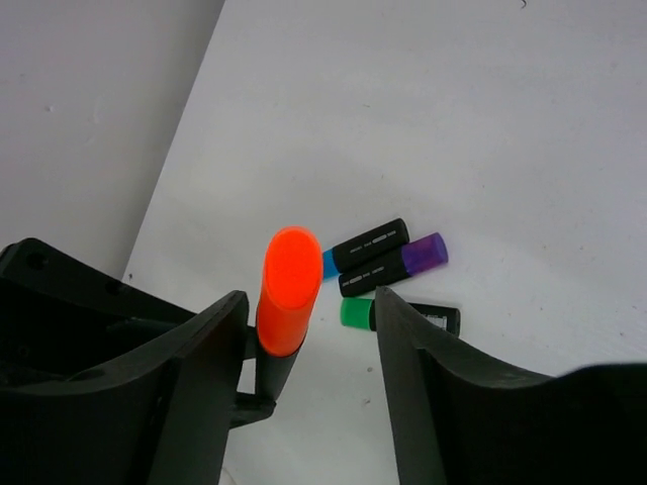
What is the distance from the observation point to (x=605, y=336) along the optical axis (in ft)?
0.782

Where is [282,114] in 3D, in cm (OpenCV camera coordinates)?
(-5.2, -16.0, 48.7)

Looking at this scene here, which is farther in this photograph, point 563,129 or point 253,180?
point 253,180

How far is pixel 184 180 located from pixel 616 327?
57.7 centimetres

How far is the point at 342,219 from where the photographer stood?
1.292ft

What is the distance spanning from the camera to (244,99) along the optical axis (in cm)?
55.2

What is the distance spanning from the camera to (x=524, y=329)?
0.269 m

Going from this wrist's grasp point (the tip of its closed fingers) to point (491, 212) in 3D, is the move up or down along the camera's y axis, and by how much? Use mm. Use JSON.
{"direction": "up", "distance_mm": 44}

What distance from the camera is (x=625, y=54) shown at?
0.838 ft

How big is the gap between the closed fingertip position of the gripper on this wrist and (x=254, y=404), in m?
0.056

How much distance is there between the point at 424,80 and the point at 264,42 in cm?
28.4

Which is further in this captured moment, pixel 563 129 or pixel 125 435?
pixel 563 129

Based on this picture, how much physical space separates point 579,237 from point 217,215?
0.426 m

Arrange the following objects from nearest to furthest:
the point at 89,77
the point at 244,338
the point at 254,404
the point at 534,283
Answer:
the point at 244,338, the point at 254,404, the point at 534,283, the point at 89,77

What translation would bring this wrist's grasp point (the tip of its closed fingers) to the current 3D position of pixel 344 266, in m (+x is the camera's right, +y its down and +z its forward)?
(0.022, 0.000, 0.215)

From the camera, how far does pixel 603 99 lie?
10.22 inches

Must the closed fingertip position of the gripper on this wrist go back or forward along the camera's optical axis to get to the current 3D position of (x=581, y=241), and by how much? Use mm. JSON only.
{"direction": "forward", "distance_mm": 105}

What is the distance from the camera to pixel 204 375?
0.098m

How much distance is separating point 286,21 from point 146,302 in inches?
18.16

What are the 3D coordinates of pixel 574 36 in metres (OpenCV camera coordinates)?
(0.175, -0.147, 0.278)

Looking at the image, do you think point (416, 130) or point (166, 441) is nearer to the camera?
point (166, 441)

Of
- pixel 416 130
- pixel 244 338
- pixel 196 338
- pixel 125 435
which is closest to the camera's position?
pixel 125 435

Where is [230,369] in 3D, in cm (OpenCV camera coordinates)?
(-2.9, 3.9, 12.4)

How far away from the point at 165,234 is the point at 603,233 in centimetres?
58.1

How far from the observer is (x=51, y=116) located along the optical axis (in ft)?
1.970

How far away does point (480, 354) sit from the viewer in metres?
0.085

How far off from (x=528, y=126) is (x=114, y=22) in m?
0.631
